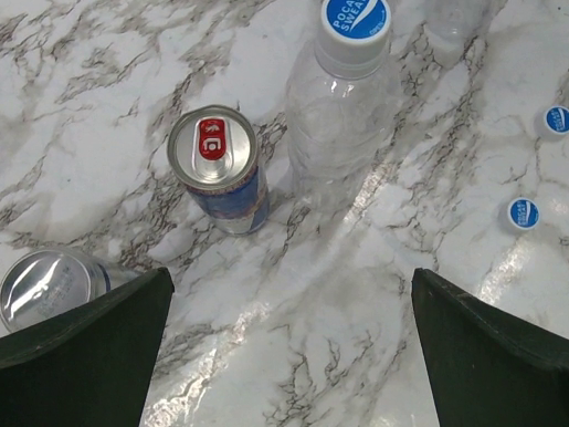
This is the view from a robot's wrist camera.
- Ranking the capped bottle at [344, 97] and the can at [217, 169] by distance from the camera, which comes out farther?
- the can
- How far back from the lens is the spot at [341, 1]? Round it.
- 18 cm
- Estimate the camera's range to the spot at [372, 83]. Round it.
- 20 cm
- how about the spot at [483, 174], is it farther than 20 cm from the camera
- yep
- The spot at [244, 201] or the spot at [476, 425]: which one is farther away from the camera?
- the spot at [244, 201]
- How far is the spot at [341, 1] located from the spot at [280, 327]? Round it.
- 25 cm
